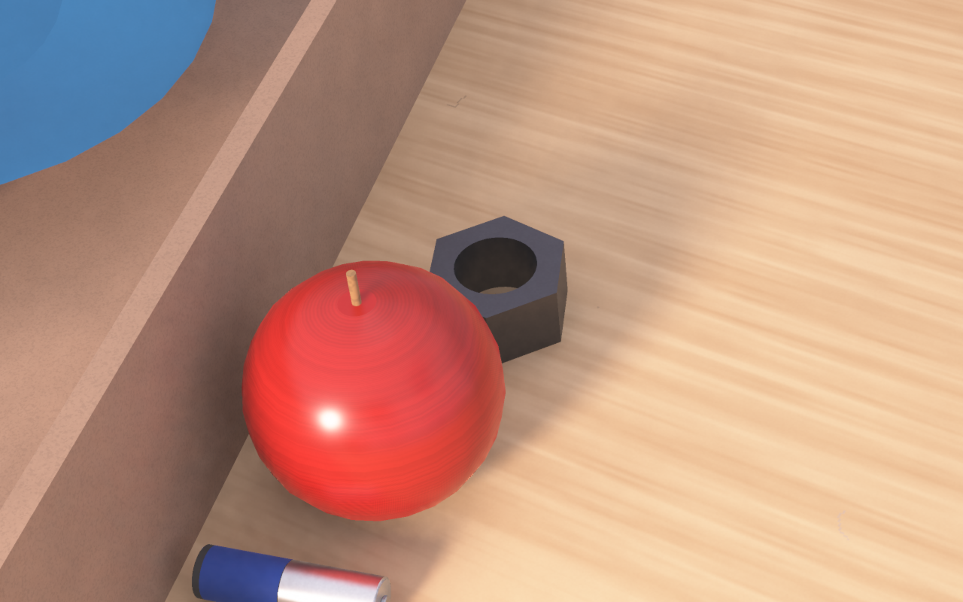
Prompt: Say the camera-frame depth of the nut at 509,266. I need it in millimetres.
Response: 521 millimetres

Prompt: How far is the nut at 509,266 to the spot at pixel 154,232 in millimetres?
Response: 121 millimetres

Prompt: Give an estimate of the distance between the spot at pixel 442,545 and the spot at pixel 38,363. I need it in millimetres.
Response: 145 millimetres

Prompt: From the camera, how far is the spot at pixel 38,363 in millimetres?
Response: 518 millimetres

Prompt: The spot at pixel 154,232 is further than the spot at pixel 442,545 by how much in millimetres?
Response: 100 millimetres

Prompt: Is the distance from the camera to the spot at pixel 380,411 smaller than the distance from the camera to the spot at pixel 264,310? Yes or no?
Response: yes

